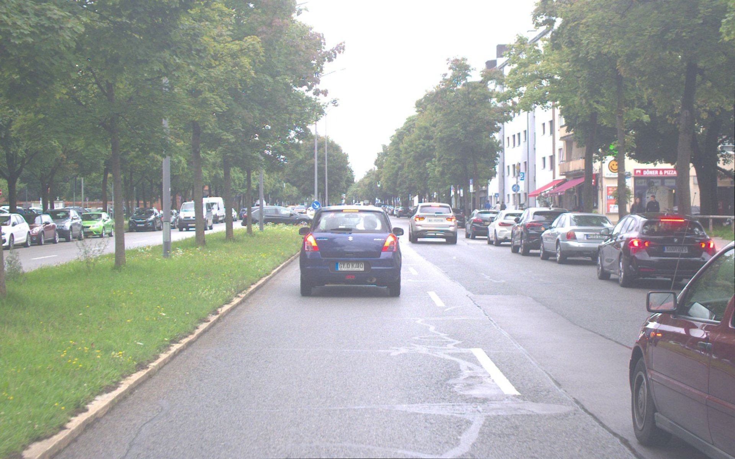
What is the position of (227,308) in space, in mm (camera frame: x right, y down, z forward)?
(-1798, 1090, 17205)

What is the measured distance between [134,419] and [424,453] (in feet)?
7.69

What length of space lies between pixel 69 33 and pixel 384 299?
8.44 metres

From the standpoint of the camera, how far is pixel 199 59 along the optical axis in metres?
16.9

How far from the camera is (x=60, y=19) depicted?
44.5ft

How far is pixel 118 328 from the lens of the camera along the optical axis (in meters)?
13.7

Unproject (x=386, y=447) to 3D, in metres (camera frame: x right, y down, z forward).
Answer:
(0.13, 1.38, 8.20)

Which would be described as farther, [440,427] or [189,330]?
[189,330]

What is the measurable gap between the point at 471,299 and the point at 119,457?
1339 centimetres

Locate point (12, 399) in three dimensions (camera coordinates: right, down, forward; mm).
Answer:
(-2318, 1141, 8636)

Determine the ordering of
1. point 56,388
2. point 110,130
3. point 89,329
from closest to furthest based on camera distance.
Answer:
1. point 56,388
2. point 89,329
3. point 110,130

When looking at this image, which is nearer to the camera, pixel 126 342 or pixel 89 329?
pixel 126 342

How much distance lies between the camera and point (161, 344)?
12.3 metres

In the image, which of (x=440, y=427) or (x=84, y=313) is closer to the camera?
(x=440, y=427)

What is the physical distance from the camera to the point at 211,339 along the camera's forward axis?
571 inches

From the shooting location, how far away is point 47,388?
9101 mm

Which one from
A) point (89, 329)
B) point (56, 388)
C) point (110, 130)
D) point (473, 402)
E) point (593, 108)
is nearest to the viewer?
point (56, 388)

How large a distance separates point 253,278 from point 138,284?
2124mm

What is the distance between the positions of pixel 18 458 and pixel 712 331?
3818 millimetres

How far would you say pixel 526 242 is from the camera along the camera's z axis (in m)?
44.1

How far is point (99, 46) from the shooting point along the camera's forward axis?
1587cm

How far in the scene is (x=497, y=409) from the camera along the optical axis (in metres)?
9.76

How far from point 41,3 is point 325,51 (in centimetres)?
1950
